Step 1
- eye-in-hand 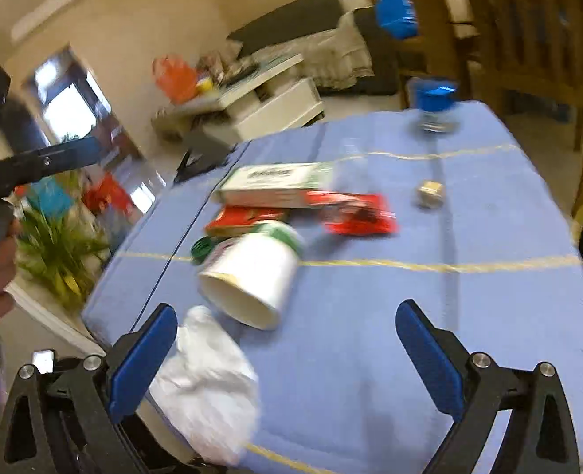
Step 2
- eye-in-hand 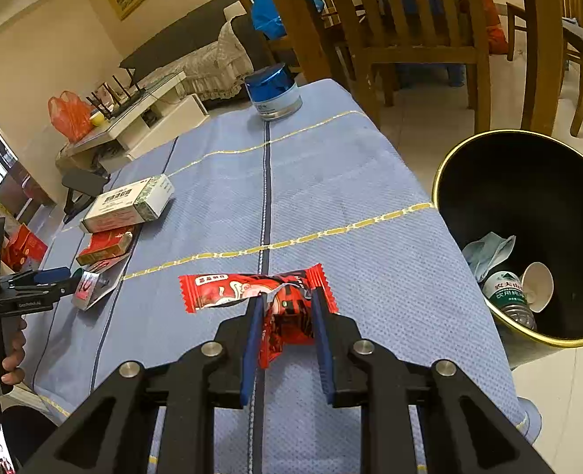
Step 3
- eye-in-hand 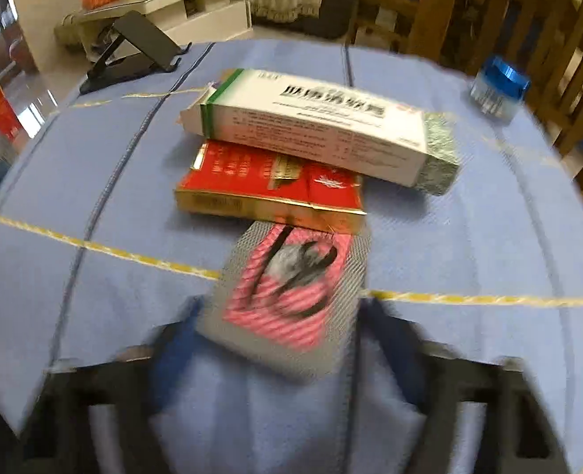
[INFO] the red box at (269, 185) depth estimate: 14 cm
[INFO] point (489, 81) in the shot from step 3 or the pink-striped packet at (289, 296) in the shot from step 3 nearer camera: the pink-striped packet at (289, 296) in the shot from step 3
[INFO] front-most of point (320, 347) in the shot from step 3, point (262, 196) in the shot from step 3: point (320, 347) in the shot from step 3
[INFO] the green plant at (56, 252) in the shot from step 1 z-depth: 57 cm
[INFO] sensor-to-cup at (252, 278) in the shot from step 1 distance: 19 cm
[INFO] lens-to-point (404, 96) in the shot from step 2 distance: 110 cm
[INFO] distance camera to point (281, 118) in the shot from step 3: 13 cm
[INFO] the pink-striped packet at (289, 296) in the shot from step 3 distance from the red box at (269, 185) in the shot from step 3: 6 cm
